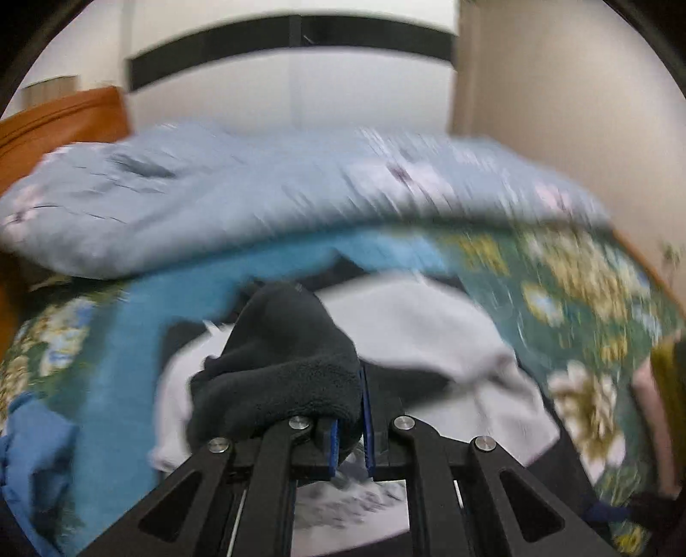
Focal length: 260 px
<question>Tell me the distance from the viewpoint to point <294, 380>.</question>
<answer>9.6 centimeters</answer>
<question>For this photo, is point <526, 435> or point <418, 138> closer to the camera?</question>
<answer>point <526, 435></answer>
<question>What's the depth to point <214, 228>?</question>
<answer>41.8 centimeters</answer>
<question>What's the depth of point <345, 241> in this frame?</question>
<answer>43.0 centimeters</answer>
